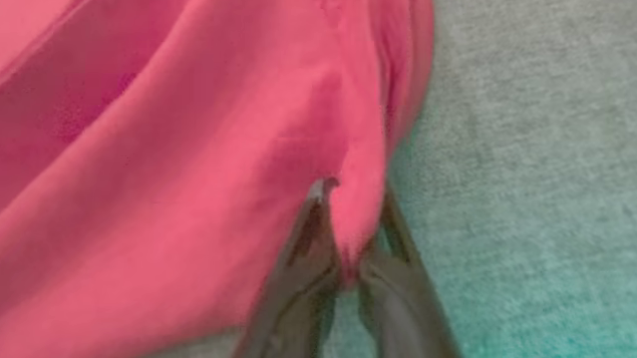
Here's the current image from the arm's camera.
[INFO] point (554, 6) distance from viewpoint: 114 millimeters.
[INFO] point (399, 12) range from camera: 115 millimeters.
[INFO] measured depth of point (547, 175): 96 millimeters.
